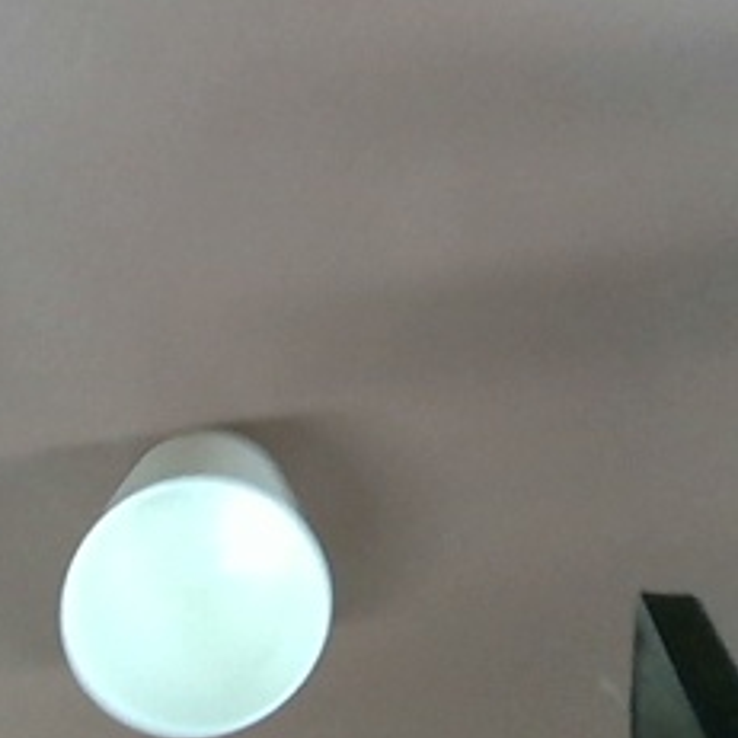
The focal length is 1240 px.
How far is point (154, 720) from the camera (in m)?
0.348
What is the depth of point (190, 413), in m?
0.429
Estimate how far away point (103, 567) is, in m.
0.348
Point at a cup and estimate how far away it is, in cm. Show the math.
Position in the image: (196, 605)
Endpoints: (118, 717), (282, 484)
Size in pixels = √((282 − 118)² + (717 − 484)²) = 285 px
Physical size ≈ 7.9 cm
Depth = focal length × physical size ÷ size in pixels = 1240 × 7.9 ÷ 285 = 34.4 cm
